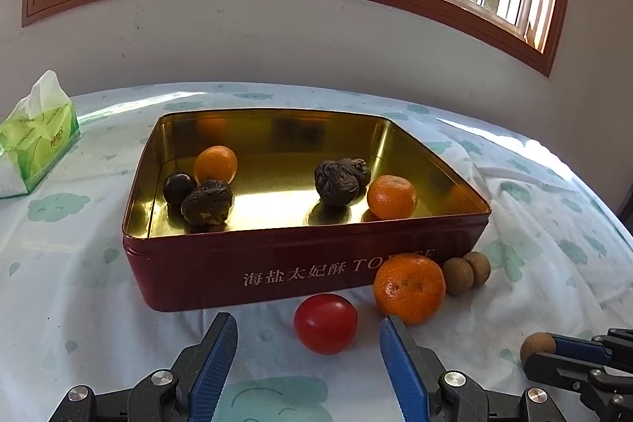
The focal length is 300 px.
Q: Which way, rightward or leftward in the camera's view, must the red tomato seen at (326, 318) be slid to knock into the dark round fruit seen at (209, 206)?
[1] leftward
[2] rightward
A: [1]
Q: If a tool sweeps the dark round fruit seen at (209, 206) leftward in the camera image, does the dark round fruit seen at (209, 206) get closer to the red tomato seen at (326, 318)?
[1] yes
[2] no
A: [2]
